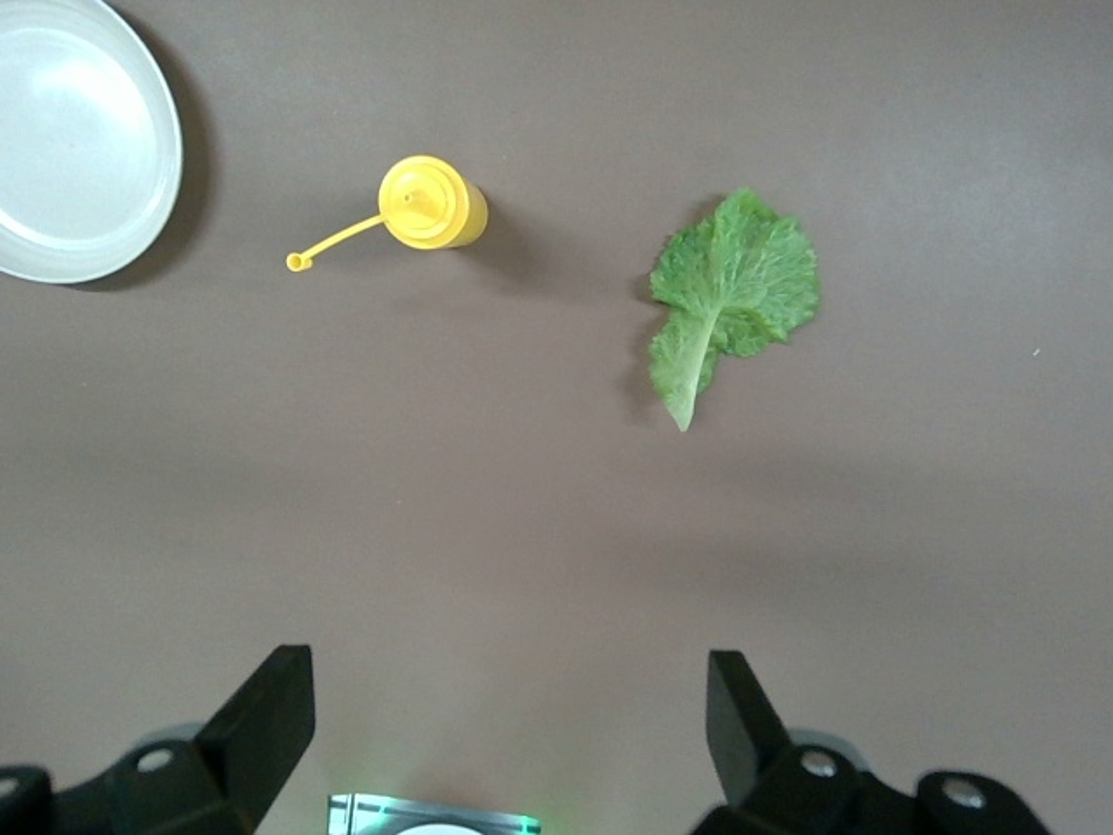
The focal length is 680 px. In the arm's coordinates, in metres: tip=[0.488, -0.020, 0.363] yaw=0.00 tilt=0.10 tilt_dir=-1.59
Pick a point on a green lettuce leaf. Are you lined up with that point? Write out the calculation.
Green lettuce leaf: pixel (731, 296)
Going straight down, the gripper lands at: (543, 393)
Error right in the picture ≈ 0.138 m
Error up in the picture ≈ 0.073 m
Picture right, in the arm's axes = (cos(yaw), sin(yaw)) = (cos(0.00), sin(0.00)) = (1.000, 0.000)
Picture up, in the arm's axes = (-sin(yaw), cos(yaw)) = (0.000, 1.000)
Move = error right * picture right + error up * picture up = 0.138 * (1.000, 0.000) + 0.073 * (0.000, 1.000) = (0.138, 0.073) m
New position = tip + move = (0.488, -0.020) + (0.138, 0.073) = (0.626, 0.053) m
Distance to move = sqrt(0.138^2 + 0.073^2) = 0.156 m
Lined up (within 0.02 m)? 0.156 >= 0.02, so no
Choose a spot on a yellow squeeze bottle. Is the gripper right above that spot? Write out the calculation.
Yellow squeeze bottle: pixel (432, 202)
Going straight down, the gripper lands at: (543, 393)
Error right in the picture ≈ -0.052 m
Error up in the picture ≈ 0.129 m
Picture right, in the arm's axes = (cos(yaw), sin(yaw)) = (cos(0.00), sin(0.00)) = (1.000, 0.000)
Picture up, in the arm's axes = (-sin(yaw), cos(yaw)) = (0.000, 1.000)
Move = error right * picture right + error up * picture up = -0.052 * (1.000, 0.000) + 0.129 * (0.000, 1.000) = (-0.052, 0.129) m
New position = tip + move = (0.488, -0.020) + (-0.052, 0.129) = (0.436, 0.109) m
Distance to move = sqrt((-0.052)^2 + 0.129^2) = 0.139 m
Lined up (within 0.02 m)? 0.139 >= 0.02, so no
